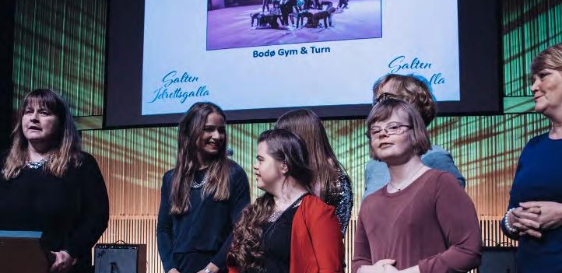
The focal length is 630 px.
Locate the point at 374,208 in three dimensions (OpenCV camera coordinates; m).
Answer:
(0.28, 0.22, 1.88)

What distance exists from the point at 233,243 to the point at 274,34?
92.0 inches

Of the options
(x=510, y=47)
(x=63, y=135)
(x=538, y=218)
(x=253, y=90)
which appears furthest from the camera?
(x=510, y=47)

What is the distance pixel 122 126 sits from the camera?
4.51 m

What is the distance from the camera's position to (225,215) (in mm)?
2597

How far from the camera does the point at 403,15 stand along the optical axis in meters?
3.98

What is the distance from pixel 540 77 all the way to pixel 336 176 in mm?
848

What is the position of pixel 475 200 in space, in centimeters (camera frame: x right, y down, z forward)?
(193, 63, 616)

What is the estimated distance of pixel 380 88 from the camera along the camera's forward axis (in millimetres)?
2289

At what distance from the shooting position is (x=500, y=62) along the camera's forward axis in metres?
3.75

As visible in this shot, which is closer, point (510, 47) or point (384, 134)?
point (384, 134)

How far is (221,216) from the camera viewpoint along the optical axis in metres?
2.58

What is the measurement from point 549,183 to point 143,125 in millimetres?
3222

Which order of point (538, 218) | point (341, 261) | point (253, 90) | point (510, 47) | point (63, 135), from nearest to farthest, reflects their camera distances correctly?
point (538, 218) → point (341, 261) → point (63, 135) → point (253, 90) → point (510, 47)

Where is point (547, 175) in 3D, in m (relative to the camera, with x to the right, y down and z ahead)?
(0.76, 0.11, 1.75)

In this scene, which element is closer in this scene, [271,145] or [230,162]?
[271,145]

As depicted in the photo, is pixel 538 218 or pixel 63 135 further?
pixel 63 135

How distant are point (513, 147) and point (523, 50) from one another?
957 mm

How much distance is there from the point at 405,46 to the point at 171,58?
1627mm

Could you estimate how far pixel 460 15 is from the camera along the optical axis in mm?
3859

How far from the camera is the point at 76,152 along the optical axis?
2609 mm

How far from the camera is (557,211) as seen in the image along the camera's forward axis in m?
1.66

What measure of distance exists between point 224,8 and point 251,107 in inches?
28.8
